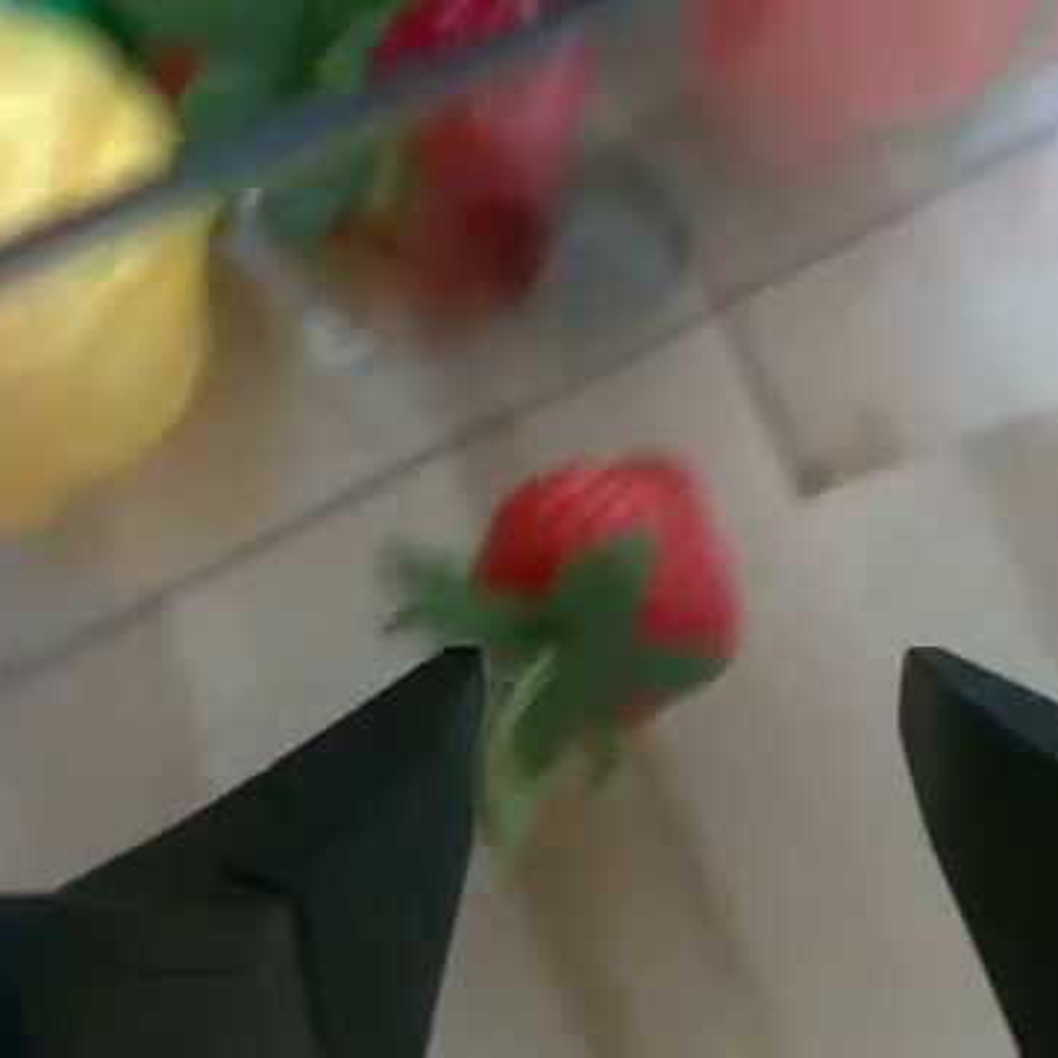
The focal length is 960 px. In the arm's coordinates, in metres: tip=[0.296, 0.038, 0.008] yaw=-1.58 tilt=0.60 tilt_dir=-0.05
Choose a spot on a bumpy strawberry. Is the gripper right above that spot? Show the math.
Bumpy strawberry: at (606, 577)
Where the gripper would land: (705, 701)
Gap right in the picture: about -0.013 m
Gap up in the picture: about 0.012 m
Picture right, in the arm's axes = (cos(yaw), sin(yaw)) = (cos(-1.58), sin(-1.58)) = (-0.009, -1.000)
Picture up, in the arm's axes = (-sin(yaw), cos(yaw)) = (1.000, -0.009)
Move = gap right * picture right + gap up * picture up = -0.013 * (-0.009, -1.000) + 0.012 * (1.000, -0.009) = (0.012, 0.013) m
New position = tip + move = (0.296, 0.038) + (0.012, 0.013) = (0.308, 0.051) m
Distance to move = sqrt(0.012^2 + 0.013^2) = 0.018 m
Lined up (within 0.02 m)? 0.018 < 0.02, so yes
